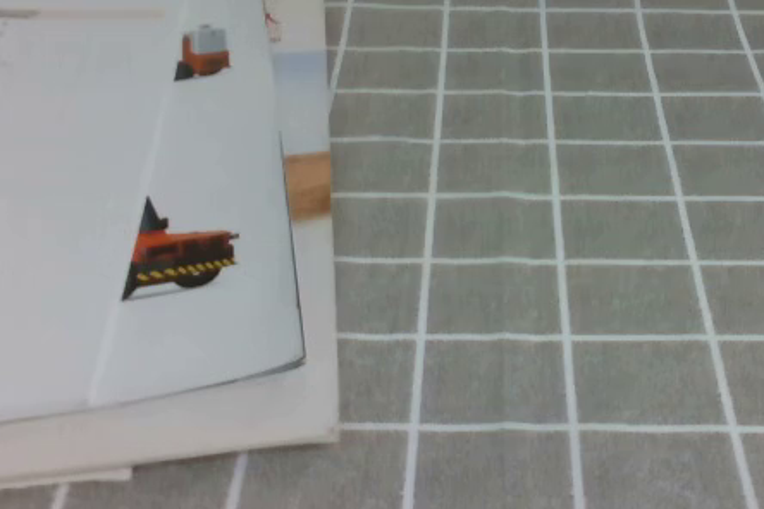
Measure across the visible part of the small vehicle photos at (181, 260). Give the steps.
Physical span ~ 3.2 cm
Edges: (135, 249), (219, 270)
Apparent span = sqrt((219 - 135)**2 + (270 - 249)**2) = 87 px
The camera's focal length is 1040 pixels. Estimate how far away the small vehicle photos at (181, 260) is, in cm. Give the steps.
Distance from the camera = focal length * physical span / apparent span = 1040 * 3.2 / 87 = 38.3 cm
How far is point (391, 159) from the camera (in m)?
0.428
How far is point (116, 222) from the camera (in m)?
0.381
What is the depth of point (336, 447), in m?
0.313
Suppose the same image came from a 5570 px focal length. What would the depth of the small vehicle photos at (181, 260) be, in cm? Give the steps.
Distance from the camera = focal length * physical span / apparent span = 5570 * 3.2 / 87 = 204.9 cm
